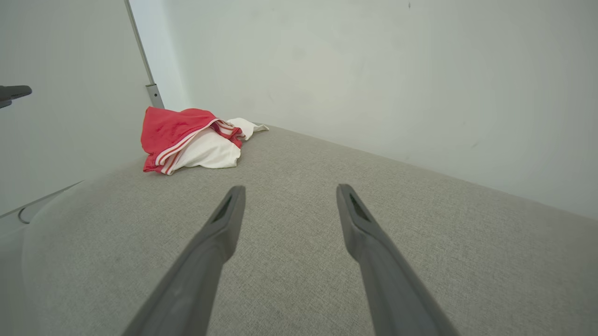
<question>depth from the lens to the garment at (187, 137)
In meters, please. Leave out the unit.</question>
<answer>0.388</answer>
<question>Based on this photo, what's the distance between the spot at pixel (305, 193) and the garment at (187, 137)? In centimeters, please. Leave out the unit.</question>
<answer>23.7</answer>
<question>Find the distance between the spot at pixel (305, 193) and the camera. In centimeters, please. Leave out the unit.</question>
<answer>30.5</answer>
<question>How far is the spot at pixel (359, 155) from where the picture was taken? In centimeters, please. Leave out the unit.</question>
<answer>40.3</answer>
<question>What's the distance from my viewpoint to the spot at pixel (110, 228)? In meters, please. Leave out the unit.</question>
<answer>0.292</answer>
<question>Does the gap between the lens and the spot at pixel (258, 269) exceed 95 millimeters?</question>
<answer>yes</answer>
